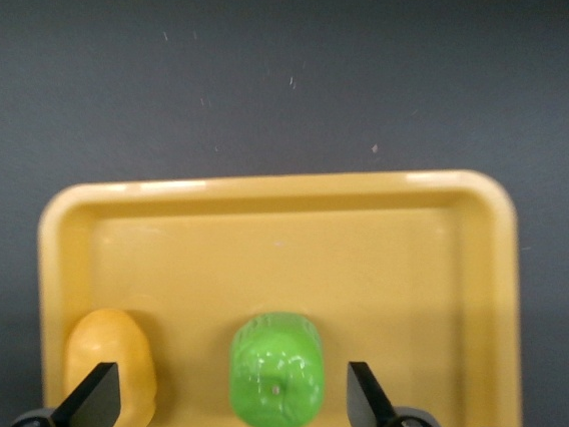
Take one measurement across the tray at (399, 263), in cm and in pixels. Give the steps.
True span ≈ 32.0 cm
Opposite edges: (42, 335), (517, 320)
Apparent span = sqrt((517 - 42)^2 + (335 - 320)^2) = 475 px
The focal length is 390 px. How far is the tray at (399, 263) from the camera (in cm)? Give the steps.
Distance from the camera = focal length * true span / apparent span = 390 * 32.0 / 475 = 26.3 cm
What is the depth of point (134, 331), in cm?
25.6
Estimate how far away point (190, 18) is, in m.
0.289
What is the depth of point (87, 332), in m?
0.239
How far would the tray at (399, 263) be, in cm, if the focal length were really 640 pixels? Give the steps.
Distance from the camera = focal length * true span / apparent span = 640 * 32.0 / 475 = 43.1 cm
